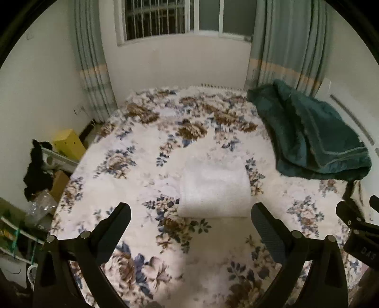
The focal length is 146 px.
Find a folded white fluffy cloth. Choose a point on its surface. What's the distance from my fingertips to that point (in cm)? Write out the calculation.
Where the fingertips would meet: at (191, 198), depth: about 13.1 cm
Folded white fluffy cloth: at (214, 189), depth: about 54.5 cm
Forward = object depth - fingertip depth = 54.5 - 13.1 = 41.4 cm
Right of the fingertips: about 8.9 cm
Down from the fingertips: about 7.8 cm
Straight-line distance = sqrt(forward^2 + right^2 + down^2) = sqrt(41.4^2 + 8.9^2 + 7.8^2) = 43.1 cm
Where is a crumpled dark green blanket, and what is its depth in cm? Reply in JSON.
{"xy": [308, 135], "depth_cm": 45.2}
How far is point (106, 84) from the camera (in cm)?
126.0
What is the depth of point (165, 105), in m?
0.933
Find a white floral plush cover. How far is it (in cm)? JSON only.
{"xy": [132, 165], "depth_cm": 61.1}
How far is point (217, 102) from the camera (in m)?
0.952
